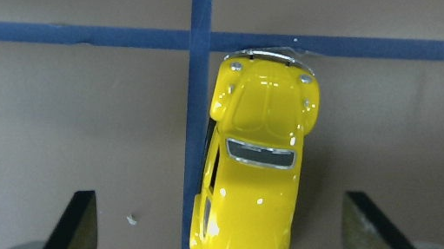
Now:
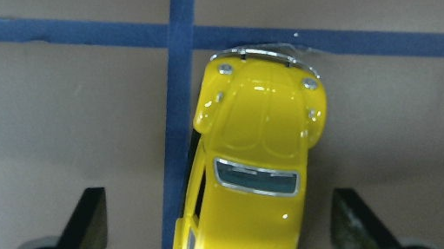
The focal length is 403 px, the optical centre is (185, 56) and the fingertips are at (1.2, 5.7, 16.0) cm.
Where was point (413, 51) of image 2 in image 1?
[395, 54]
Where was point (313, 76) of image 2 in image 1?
[309, 73]
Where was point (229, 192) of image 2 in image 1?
[238, 165]
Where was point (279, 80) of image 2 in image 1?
[280, 76]
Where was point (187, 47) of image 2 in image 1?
[205, 49]
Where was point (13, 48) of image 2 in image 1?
[63, 49]
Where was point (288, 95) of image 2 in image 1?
[287, 88]
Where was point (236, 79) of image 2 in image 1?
[245, 75]
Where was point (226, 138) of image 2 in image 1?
[236, 122]
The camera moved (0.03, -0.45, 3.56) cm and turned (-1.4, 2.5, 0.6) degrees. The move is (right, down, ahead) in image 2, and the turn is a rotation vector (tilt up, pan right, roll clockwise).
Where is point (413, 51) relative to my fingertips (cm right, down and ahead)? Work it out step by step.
Match in image 1: (395, 54)
Lens distortion: small
Corrected for the turn = (395, 54) rotated by (1.4, -2.5, -0.6) degrees = (373, 42)
Shift in x = 373 − 413 = -40 px
Pixels from centre = 373 − 185 = 188 px
Depth = (focal length × move right − pixels from centre × move ahead) ÷ shift = (403 × 0.03 − 188 × 3.56) ÷ (-40) = (12.09 − 669.28) ÷ (-40) = -657.19 ÷ (-40) = 16.4 cm
Right of the camera = (x − centre x) × depth ÷ focal length = (413 − 185) × 16.4 ÷ 403 = 9.3 cm
Down from the camera = (y − centre y) × depth ÷ focal length = (51 − 56) × 16.4 ÷ 403 = -0.2 cm
From the fingertips = (right, down, depth) − fingertips = (9.3, -0.2, 16.4) − (1.2, 5.7, 16.0) = (8.1, -5.9, 0.4) cm
Would the fingertips close on that exact spot? no
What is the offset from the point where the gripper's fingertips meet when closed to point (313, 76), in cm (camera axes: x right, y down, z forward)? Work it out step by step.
Match in image 1: (309, 73)
Lens distortion: small
Corrected for the turn = (309, 73) rotated by (1.4, -2.5, -0.6) degrees = (290, 62)
Shift in x = 290 − 313 = -23 px
Pixels from centre = 290 − 185 = 105 px
Depth = (focal length × move right − pixels from centre × move ahead) ÷ shift = (403 × 0.03 − 105 × 3.56) ÷ (-23) = (12.09 − 373.8) ÷ (-23) = -361.71 ÷ (-23) = 15.7 cm
Right of the camera = (x − centre x) × depth ÷ focal length = (313 − 185) × 15.7 ÷ 403 = 5.0 cm
Down from the camera = (y − centre y) × depth ÷ focal length = (76 − 56) × 15.7 ÷ 403 = 0.8 cm
From the fingertips = (right, down, depth) − fingertips = (5.0, 0.8, 15.7) − (1.2, 5.7, 16.0) = (3.8, -4.9, -0.3) cm
Would the fingertips close on that exact spot? no
